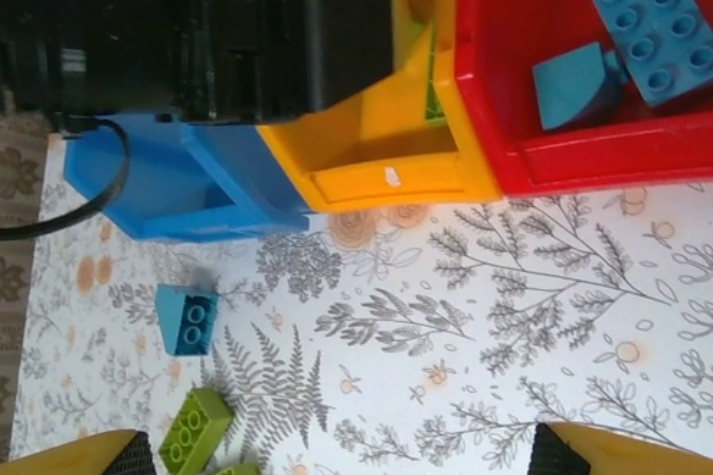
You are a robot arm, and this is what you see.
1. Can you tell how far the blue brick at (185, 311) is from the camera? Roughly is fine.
Looks like 0.42 meters.
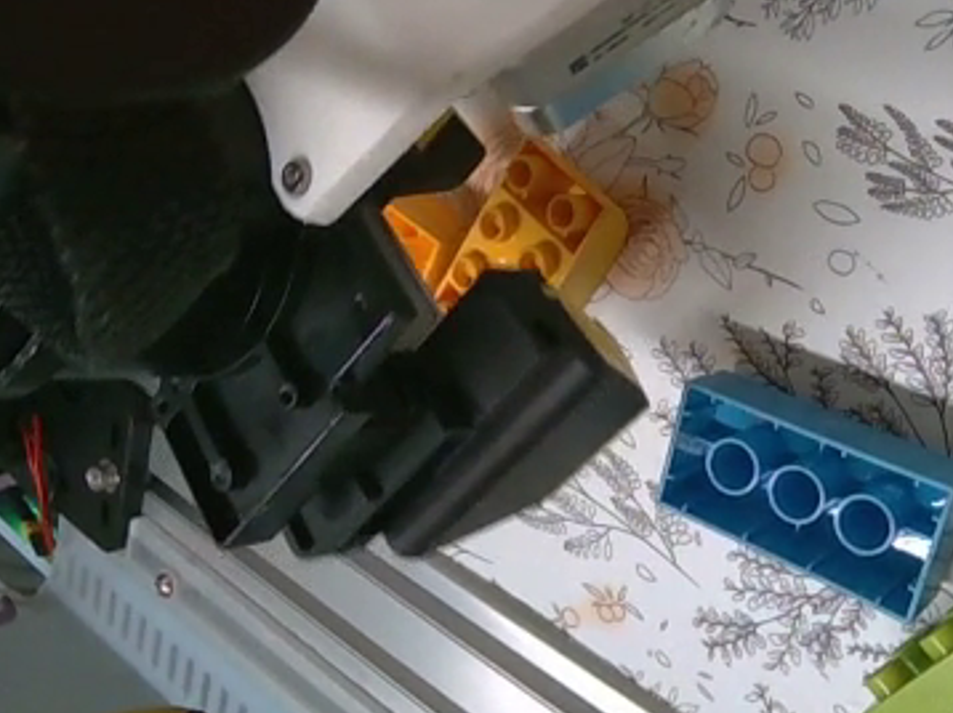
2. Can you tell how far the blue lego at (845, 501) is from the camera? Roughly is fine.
Looks like 0.22 meters.
